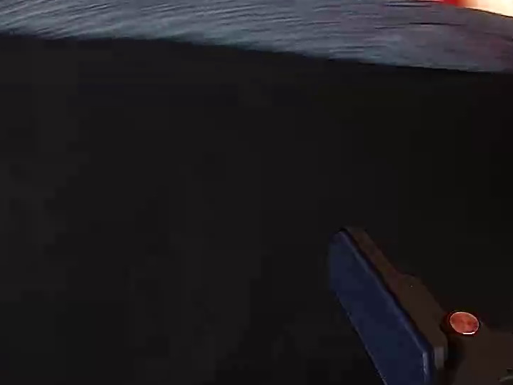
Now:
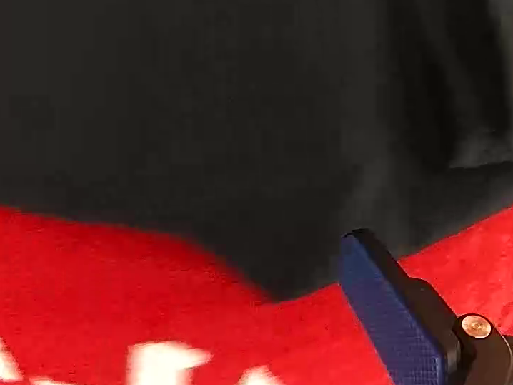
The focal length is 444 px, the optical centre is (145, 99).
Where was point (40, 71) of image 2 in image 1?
out of view
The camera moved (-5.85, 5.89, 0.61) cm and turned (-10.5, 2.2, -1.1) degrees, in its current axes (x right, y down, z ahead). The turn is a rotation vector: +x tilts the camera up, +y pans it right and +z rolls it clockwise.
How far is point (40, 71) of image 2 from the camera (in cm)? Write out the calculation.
Same point in image 1: out of view, so can't triangulate
Depth ≈ 15.6 cm
